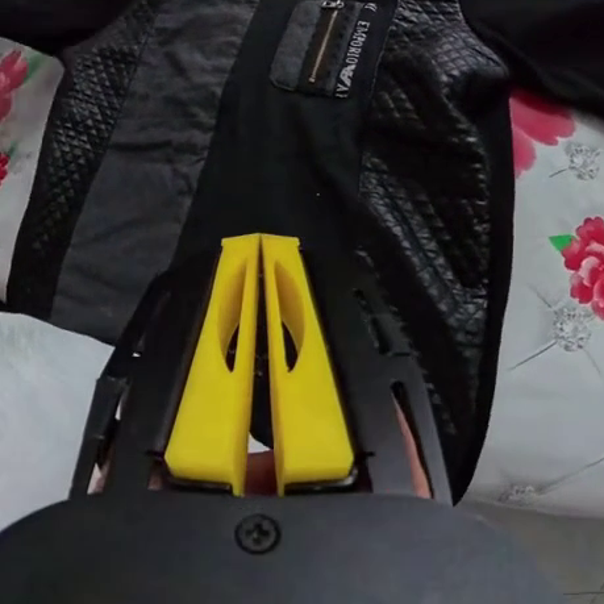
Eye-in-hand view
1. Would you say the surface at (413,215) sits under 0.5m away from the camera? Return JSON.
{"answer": true}
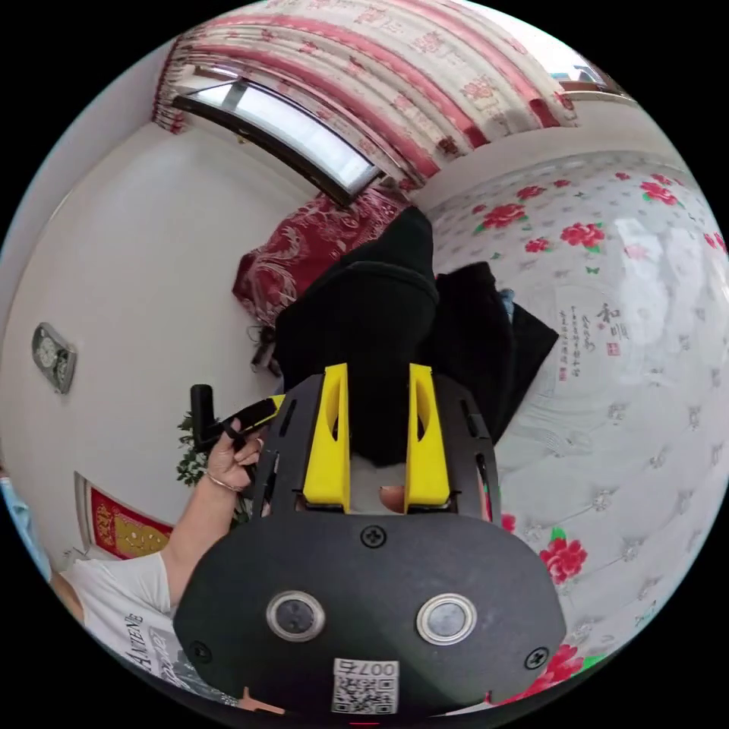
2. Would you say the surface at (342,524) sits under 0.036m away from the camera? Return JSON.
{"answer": false}
